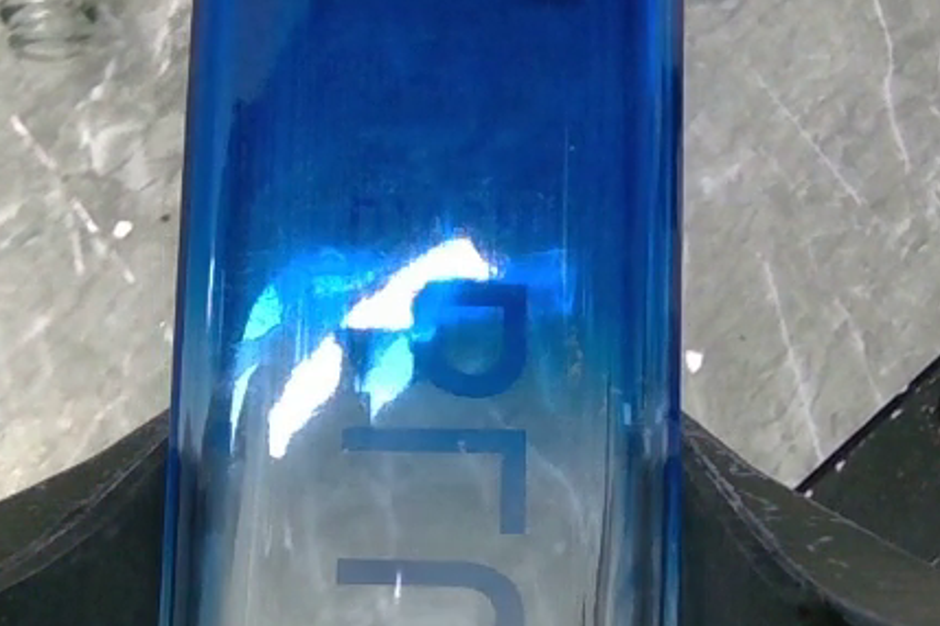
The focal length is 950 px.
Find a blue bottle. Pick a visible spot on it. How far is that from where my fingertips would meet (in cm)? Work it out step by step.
Where the fingertips would meet: pixel (438, 406), depth ≈ 14.9 cm
Blue bottle: pixel (419, 600), depth ≈ 10.2 cm
Forward = object depth - fingertip depth = 10.2 - 14.9 = -4.7 cm
Right of the fingertips ≈ 0.0 cm
Down from the fingertips ≈ 1.5 cm
Distance = sqrt(forward^2 + right^2 + down^2) = sqrt((-4.7)^2 + 0.0^2 + 1.5^2) = 4.9 cm
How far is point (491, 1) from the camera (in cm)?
10.9
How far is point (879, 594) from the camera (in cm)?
7.3
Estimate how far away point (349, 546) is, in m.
0.102
